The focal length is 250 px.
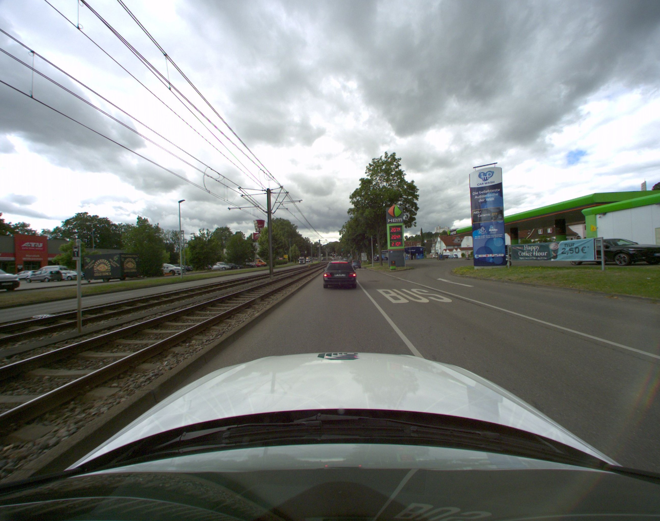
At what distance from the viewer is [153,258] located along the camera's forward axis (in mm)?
30143

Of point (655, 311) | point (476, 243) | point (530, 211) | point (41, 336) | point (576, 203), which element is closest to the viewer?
point (41, 336)

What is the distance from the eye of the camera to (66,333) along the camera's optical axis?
5.09 m

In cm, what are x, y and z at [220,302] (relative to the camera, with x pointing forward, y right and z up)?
(920, -425, -160)

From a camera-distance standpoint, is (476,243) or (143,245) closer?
(476,243)

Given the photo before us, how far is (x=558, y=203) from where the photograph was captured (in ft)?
77.4

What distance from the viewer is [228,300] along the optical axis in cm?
941

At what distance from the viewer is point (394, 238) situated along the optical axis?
3118cm

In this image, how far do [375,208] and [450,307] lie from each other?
95.8ft

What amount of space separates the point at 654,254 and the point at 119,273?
39.7 meters

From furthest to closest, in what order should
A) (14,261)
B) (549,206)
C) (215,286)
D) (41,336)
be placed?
1. (14,261)
2. (549,206)
3. (215,286)
4. (41,336)

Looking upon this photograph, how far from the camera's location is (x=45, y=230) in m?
74.9

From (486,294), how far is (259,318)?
8.49 m

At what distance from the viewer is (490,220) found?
59.3 feet

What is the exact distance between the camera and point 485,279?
1450 centimetres

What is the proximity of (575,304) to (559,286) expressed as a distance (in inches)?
128

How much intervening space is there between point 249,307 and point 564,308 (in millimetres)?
8963

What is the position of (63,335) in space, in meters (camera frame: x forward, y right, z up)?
(4.93, -5.40, -1.50)

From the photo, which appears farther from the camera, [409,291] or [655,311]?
[409,291]

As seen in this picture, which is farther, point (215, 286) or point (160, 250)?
point (160, 250)

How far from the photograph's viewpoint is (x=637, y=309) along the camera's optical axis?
20.1 feet

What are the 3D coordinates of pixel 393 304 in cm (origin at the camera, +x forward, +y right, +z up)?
(813, 193, -148)

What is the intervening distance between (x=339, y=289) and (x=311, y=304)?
4006mm
